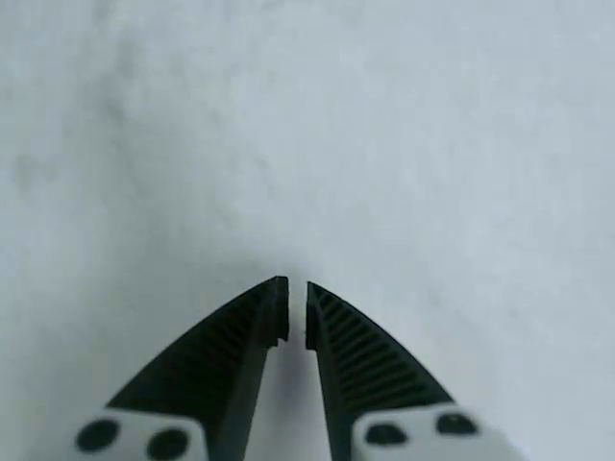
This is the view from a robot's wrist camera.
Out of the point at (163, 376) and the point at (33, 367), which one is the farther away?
the point at (33, 367)

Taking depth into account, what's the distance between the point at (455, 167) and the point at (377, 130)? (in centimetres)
3.5 centimetres

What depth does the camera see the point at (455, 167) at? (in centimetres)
17.3 centimetres

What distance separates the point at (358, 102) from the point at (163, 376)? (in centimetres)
12.7 centimetres

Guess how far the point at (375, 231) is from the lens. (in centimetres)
17.1 centimetres

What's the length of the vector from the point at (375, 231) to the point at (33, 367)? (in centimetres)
14.3 centimetres

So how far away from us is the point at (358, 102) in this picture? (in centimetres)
17.4 centimetres

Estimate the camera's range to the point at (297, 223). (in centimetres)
17.1 centimetres

